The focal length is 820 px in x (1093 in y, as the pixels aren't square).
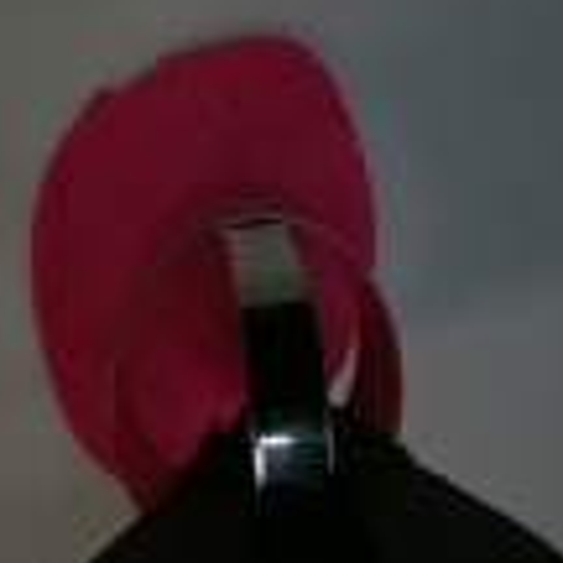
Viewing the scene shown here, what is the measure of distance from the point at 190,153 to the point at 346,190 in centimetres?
4.4

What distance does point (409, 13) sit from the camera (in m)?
0.23

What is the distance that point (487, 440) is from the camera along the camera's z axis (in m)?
0.26

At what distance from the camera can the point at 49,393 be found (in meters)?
0.22

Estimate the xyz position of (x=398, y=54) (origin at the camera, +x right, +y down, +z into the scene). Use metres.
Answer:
(0.032, -0.046, 0.228)

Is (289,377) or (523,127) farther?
(523,127)

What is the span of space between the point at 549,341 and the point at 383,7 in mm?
92

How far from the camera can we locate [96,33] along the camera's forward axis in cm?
21.0

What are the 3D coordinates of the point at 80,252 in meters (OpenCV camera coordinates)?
(-0.053, -0.006, 0.215)

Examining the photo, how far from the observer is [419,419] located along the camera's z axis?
24.9 centimetres

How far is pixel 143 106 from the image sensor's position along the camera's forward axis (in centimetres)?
21.2

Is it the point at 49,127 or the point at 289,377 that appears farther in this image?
the point at 49,127

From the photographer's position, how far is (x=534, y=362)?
9.97 inches

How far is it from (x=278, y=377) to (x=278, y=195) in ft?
0.40

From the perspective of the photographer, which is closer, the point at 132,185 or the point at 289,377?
the point at 289,377

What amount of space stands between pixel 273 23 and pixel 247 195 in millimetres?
35

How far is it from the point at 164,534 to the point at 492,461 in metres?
0.18

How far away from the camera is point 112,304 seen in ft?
0.72

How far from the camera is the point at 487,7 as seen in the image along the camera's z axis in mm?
231

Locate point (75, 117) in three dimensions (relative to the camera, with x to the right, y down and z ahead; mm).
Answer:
(-54, -32, 213)
